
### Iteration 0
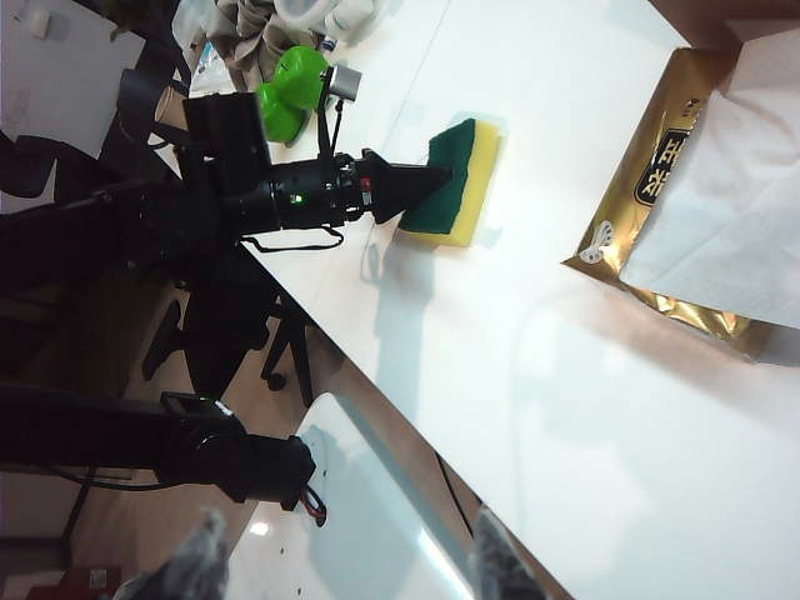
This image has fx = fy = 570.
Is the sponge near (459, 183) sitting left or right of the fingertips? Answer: Right
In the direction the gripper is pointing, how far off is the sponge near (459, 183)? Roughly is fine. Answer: 40 centimetres

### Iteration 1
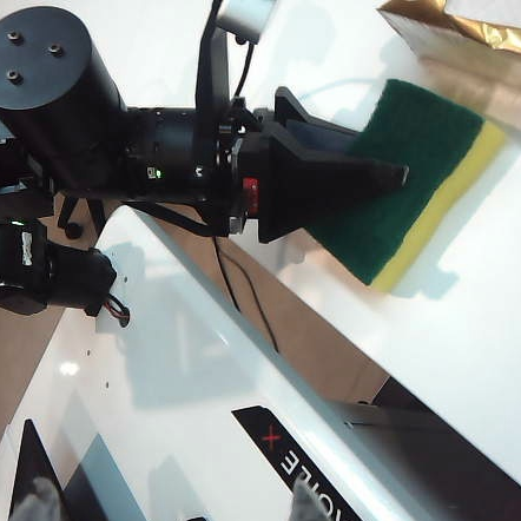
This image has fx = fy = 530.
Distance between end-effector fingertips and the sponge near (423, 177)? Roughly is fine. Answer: 23 centimetres
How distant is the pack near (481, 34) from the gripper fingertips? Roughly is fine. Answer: 24 centimetres
